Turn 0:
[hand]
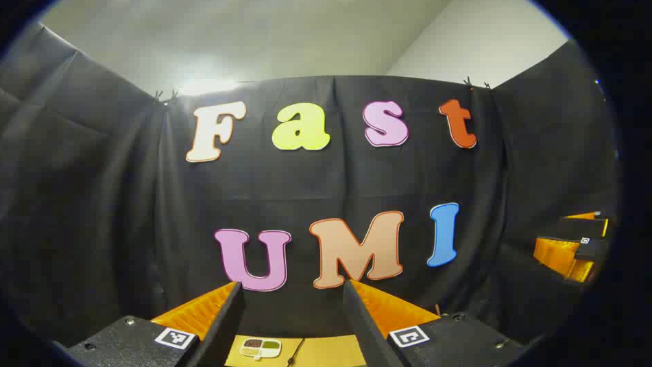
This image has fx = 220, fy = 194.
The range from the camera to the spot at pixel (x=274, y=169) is 77.8 cm.
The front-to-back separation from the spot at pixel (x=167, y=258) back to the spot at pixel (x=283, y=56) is 40.7 cm.
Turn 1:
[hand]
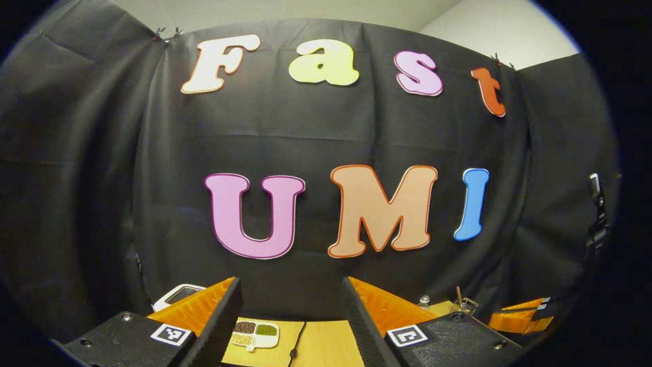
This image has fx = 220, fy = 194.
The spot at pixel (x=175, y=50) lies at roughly 60.4 cm from the camera.
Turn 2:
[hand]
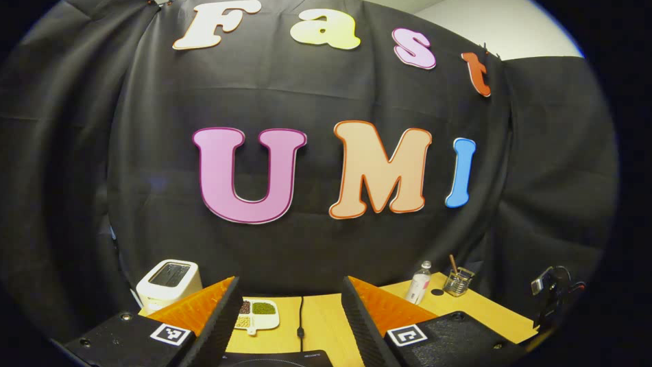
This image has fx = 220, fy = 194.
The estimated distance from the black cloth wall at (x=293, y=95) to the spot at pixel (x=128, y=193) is 60.4 cm.
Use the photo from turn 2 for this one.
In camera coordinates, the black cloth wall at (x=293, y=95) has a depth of 54.1 cm.
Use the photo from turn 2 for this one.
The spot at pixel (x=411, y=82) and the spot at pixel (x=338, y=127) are 33.3 cm apart.
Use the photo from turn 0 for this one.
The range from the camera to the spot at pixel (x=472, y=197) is 73.4 cm.
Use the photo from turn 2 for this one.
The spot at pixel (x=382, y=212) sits 63.7 cm from the camera.
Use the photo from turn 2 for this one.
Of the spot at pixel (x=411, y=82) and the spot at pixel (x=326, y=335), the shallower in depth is the spot at pixel (x=326, y=335).
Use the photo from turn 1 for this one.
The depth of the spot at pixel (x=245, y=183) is 58.8 cm.
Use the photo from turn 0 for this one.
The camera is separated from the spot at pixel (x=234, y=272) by 72.0 cm.
